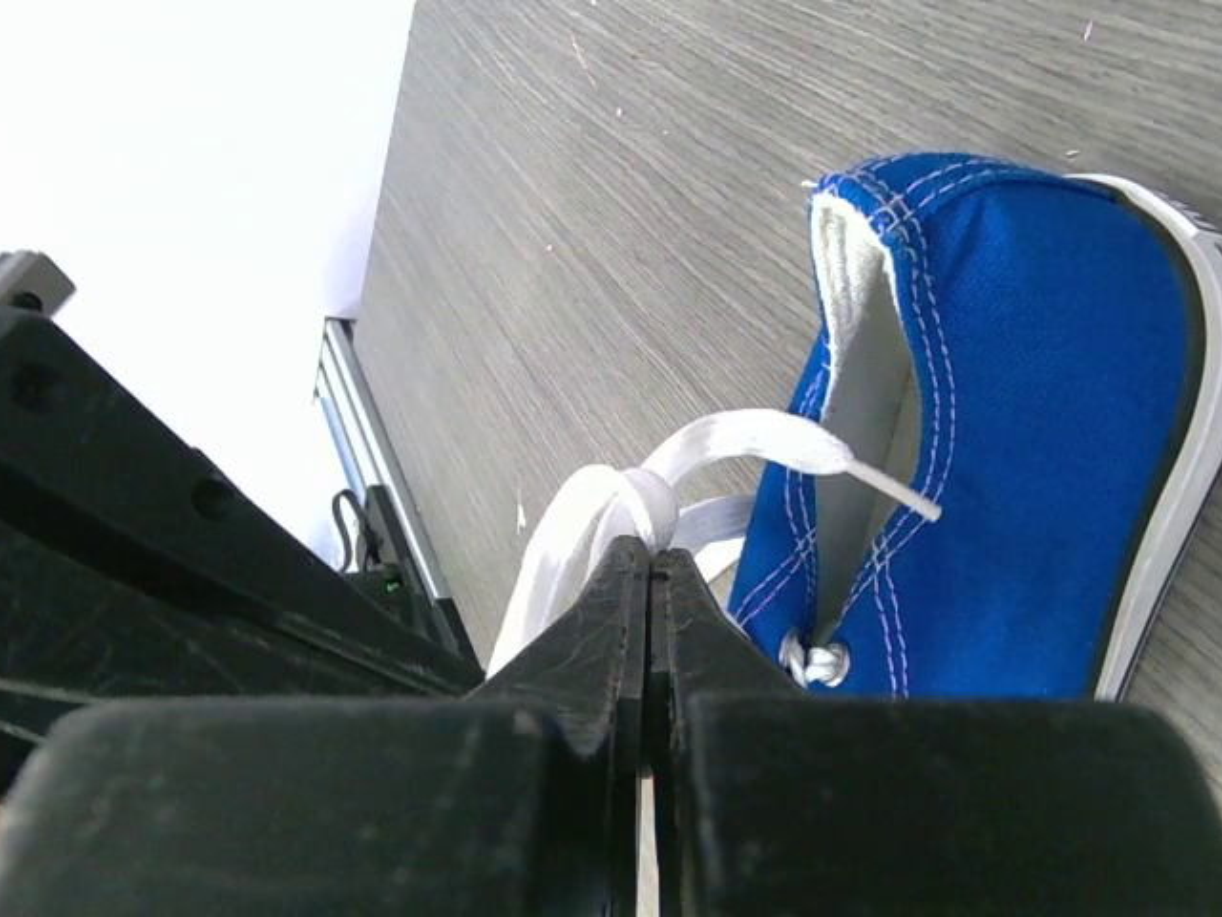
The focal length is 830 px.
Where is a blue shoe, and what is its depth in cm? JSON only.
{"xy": [1032, 295], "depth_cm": 12.9}
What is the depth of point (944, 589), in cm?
16.2
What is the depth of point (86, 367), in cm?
13.0
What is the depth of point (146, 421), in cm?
13.7
